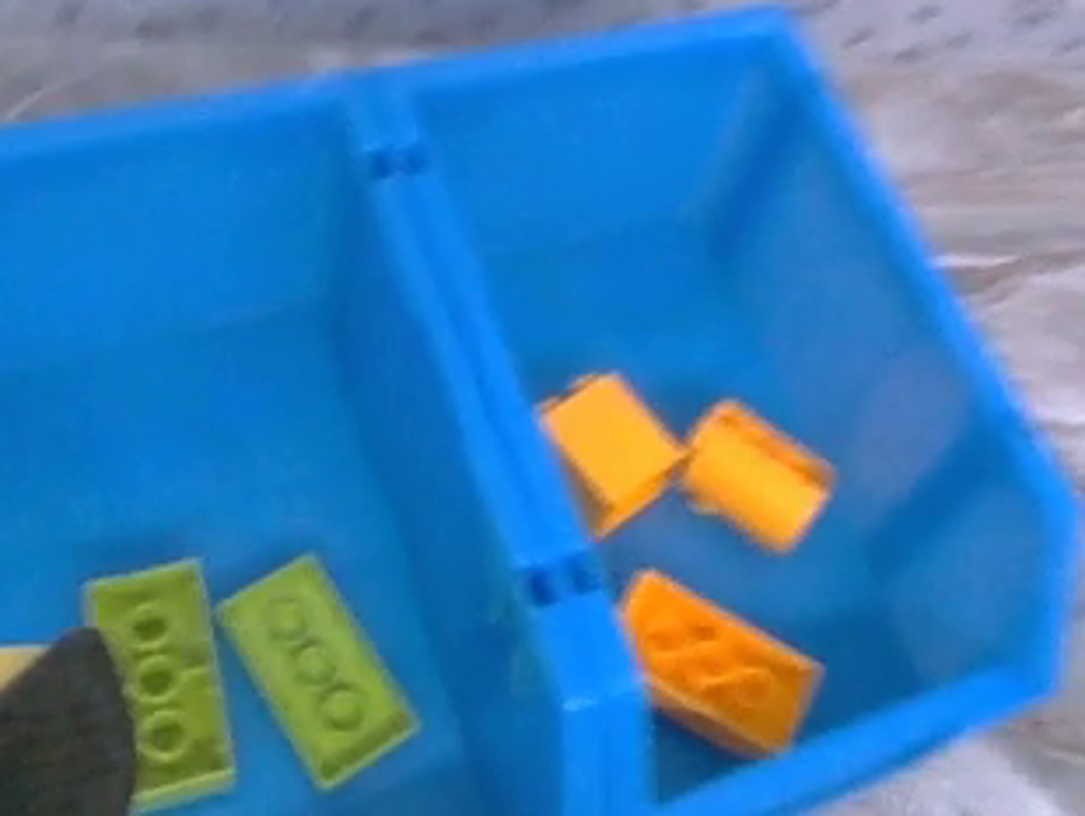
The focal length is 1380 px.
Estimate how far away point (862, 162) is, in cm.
45.6
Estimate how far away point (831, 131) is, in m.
0.460
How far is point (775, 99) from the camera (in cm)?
48.3
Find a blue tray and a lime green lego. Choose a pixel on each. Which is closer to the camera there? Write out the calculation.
Blue tray: pixel (232, 330), depth: about 47.9 cm
Lime green lego: pixel (334, 698), depth: about 40.4 cm
Comparison: 40.4 < 47.9
Closer: lime green lego
